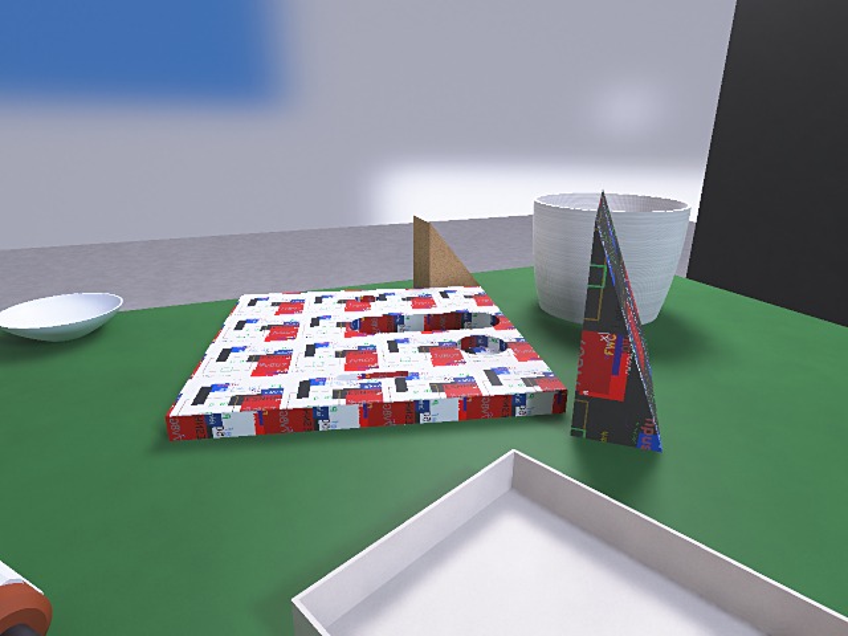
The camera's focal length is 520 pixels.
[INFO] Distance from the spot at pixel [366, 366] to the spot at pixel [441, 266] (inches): 7 inches
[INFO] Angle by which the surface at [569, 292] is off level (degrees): 80°
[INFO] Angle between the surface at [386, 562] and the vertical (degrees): 0°
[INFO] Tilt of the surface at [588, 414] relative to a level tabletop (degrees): 90°
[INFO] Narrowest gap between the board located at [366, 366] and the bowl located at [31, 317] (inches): 3 inches
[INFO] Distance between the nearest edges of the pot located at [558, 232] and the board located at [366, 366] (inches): 2 inches
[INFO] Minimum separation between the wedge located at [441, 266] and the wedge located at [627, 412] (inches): 5 inches
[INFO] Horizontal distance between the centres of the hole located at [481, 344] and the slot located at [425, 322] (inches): 2 inches
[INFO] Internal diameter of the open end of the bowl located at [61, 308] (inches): 3 inches
